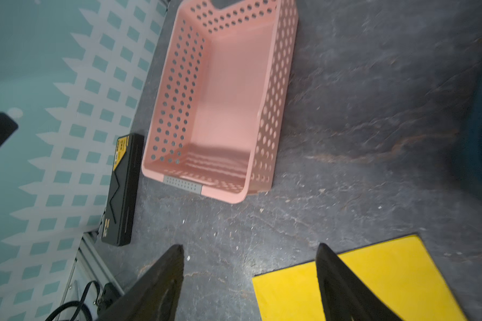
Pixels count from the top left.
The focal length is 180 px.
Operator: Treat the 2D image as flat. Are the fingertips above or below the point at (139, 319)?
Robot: The fingertips appear above the point at (139, 319) in the 2D image.
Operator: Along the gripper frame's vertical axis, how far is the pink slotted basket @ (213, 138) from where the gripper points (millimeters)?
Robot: In the tool frame, the vertical correction needed to align with the pink slotted basket @ (213, 138) is 39 millimeters down.
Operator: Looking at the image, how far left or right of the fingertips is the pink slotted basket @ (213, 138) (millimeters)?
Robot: 63 millimeters to the left to line up with the pink slotted basket @ (213, 138).
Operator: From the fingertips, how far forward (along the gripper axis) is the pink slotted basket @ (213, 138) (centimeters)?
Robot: Close to 25.3 centimeters.
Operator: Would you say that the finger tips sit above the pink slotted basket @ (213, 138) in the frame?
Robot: No.
